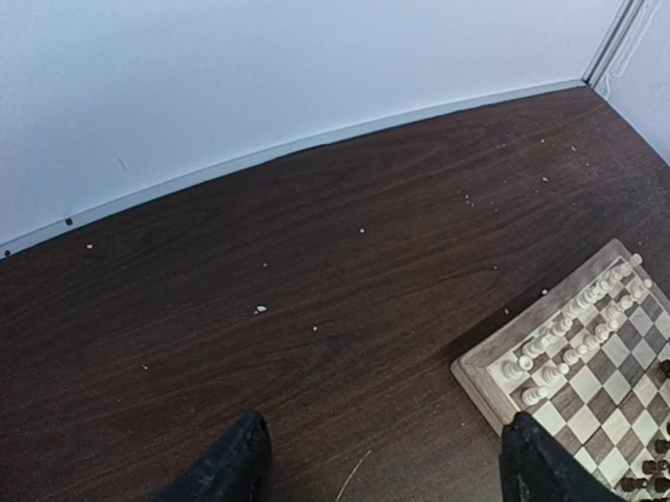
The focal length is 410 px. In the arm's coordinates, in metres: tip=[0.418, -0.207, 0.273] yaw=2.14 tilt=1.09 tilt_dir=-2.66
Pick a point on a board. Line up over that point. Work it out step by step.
Board: pixel (607, 411)
Going straight down, the gripper lands at: (338, 474)
Offset right in the picture: about 0.260 m
Offset up in the picture: about 0.043 m
Picture right, in the arm's axes = (cos(yaw), sin(yaw)) = (cos(2.14), sin(2.14)) = (-0.539, 0.842)
Picture up, in the arm's axes = (-sin(yaw), cos(yaw)) = (-0.842, -0.539)
Move = offset right * picture right + offset up * picture up = 0.260 * (-0.539, 0.842) + 0.043 * (-0.842, -0.539) = (-0.176, 0.196) m
Target = tip + move = (0.418, -0.207) + (-0.176, 0.196) = (0.242, -0.011) m
Length of the move = sqrt((-0.176)^2 + 0.196^2) = 0.263 m
Lined up to begin with (within 0.02 m)? 0.263 >= 0.02, so no
